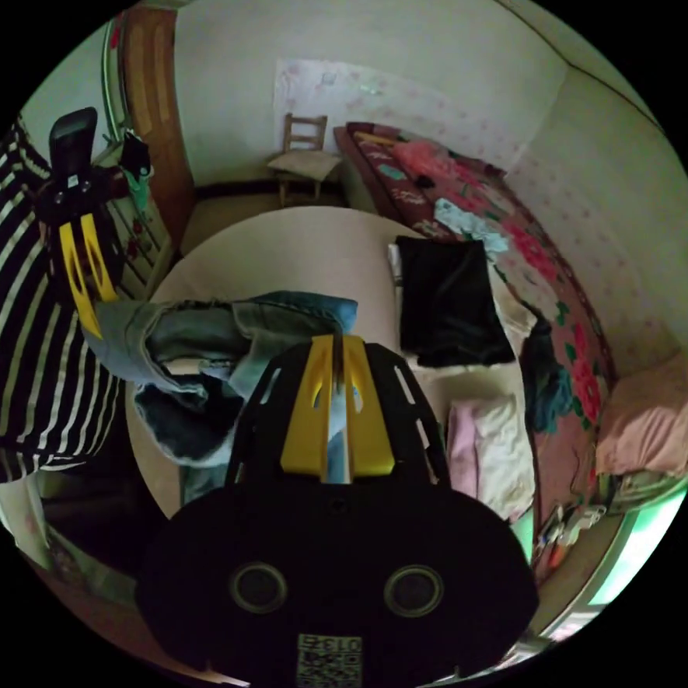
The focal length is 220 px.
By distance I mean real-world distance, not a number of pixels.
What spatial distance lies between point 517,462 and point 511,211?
6.368ft

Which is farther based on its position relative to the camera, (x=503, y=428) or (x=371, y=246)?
(x=371, y=246)

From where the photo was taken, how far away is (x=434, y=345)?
44.3cm

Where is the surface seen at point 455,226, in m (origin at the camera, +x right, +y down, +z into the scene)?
(0.541, -0.556, 0.884)

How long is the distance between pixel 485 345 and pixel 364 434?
0.501 m

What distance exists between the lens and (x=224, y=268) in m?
0.514

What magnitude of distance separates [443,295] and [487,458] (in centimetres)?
38.3

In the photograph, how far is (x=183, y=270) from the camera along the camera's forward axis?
49.1 cm

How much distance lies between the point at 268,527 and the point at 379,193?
1302 millimetres

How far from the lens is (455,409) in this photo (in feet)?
1.414

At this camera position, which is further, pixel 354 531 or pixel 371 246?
pixel 371 246

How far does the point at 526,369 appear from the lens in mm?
582

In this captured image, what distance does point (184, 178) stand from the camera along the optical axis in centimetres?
120.8

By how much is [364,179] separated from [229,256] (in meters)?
1.063

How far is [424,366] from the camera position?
0.471 meters

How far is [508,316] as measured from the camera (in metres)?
0.677

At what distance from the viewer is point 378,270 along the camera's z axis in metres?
0.600

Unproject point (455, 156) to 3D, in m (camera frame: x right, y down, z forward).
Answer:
(1.098, -1.779, 1.473)

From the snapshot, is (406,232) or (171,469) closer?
(171,469)

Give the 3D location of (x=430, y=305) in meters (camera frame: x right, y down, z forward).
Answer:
(0.202, -0.088, 0.485)

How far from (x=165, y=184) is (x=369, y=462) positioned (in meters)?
1.894

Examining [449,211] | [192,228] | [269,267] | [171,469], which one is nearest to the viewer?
[171,469]

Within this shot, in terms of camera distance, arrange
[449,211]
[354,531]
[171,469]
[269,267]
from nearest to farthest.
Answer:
[354,531] → [171,469] → [269,267] → [449,211]
